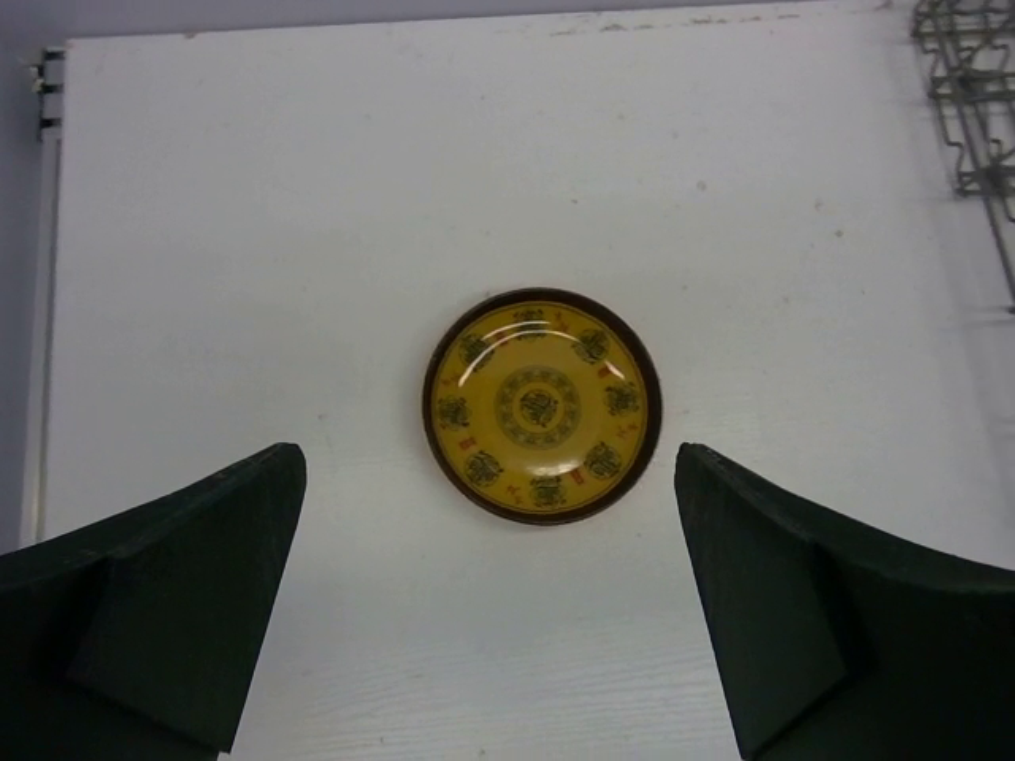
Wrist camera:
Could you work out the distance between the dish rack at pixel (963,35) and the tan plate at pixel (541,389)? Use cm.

45.7 centimetres

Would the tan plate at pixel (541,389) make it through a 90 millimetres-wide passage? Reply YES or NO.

NO

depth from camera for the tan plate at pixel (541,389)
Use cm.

39.9 centimetres

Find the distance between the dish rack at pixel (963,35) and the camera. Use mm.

494 millimetres

